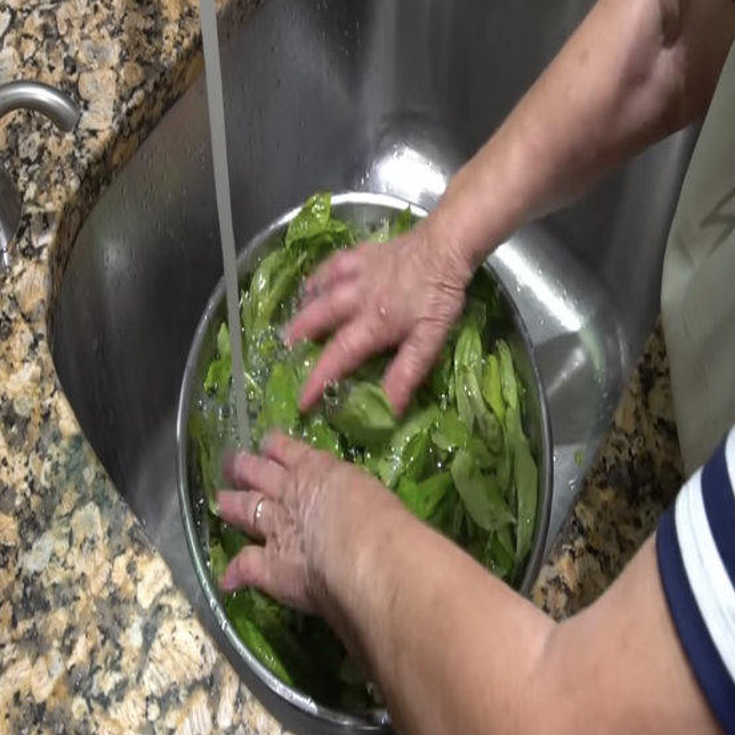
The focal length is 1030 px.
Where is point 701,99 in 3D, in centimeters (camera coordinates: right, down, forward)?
(24, -19, 76)

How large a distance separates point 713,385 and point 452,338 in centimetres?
33

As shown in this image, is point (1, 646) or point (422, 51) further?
point (422, 51)

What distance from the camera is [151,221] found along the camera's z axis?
863 mm

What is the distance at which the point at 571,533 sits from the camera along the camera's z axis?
0.59 metres

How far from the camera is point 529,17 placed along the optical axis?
1.02 meters

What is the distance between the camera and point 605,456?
624mm

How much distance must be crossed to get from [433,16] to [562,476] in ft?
1.59

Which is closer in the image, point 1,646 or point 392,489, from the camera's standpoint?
point 1,646

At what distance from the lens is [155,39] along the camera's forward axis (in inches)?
31.4

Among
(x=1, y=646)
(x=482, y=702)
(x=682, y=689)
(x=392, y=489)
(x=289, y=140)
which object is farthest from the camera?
(x=289, y=140)

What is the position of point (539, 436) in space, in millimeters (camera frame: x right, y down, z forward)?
(145, 58, 873)

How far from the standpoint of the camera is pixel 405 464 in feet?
2.81

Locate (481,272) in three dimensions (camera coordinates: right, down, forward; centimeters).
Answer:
(10, -8, 91)

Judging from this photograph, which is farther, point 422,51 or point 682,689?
point 422,51

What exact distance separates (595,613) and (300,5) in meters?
0.68

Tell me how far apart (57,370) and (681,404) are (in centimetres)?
43

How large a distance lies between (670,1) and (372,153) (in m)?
0.48

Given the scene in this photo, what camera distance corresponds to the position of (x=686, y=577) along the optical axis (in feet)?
1.28

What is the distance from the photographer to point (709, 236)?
2.22 ft

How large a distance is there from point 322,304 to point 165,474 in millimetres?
244

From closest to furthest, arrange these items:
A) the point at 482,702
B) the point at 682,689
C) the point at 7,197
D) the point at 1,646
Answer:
the point at 682,689, the point at 482,702, the point at 1,646, the point at 7,197

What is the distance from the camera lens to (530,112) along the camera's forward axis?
0.77 m
